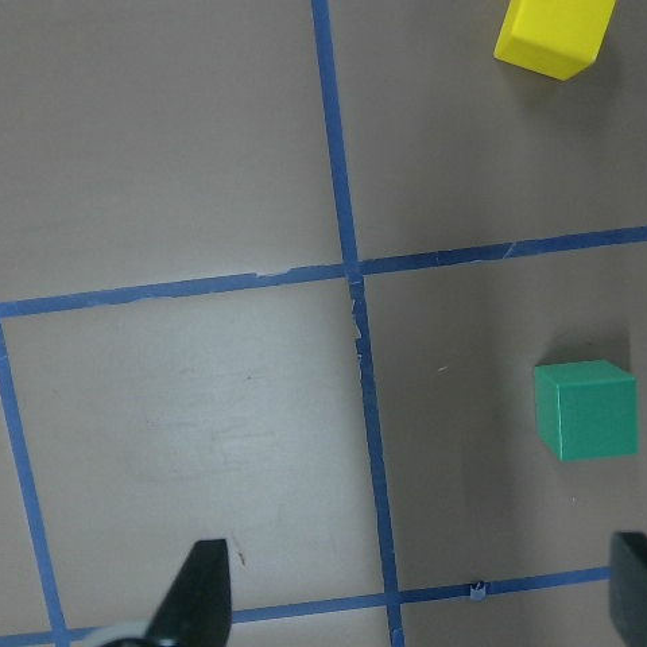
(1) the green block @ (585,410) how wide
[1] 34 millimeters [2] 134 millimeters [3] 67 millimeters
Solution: 3
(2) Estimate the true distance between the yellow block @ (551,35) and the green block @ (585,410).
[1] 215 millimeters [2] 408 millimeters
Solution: 1
